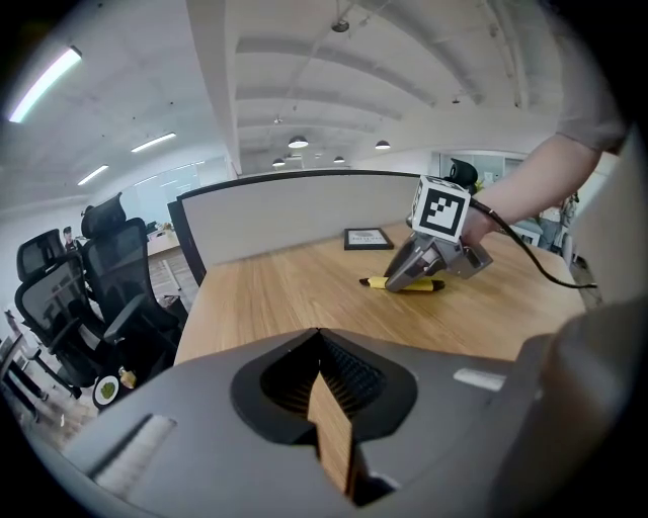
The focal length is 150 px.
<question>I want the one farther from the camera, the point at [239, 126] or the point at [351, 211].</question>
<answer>In terms of distance to the camera, between the point at [239, 126] and the point at [351, 211] the larger belongs to the point at [239, 126].</answer>
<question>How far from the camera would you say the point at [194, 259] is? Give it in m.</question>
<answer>From the lens, the point at [194, 259] is about 0.46 meters away.</answer>
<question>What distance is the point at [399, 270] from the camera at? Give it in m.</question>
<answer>The point at [399, 270] is at a depth of 0.25 meters.</answer>
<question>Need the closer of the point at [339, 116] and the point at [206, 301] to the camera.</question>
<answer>Of the point at [339, 116] and the point at [206, 301], the lower depth value goes to the point at [206, 301].</answer>
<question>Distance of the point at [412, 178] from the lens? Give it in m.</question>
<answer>Along the camera's viewing axis, the point at [412, 178] is 0.72 meters out.</answer>
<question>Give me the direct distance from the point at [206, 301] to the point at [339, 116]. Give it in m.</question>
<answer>Going straight from the point at [206, 301] to the point at [339, 116] covers 6.18 meters.</answer>
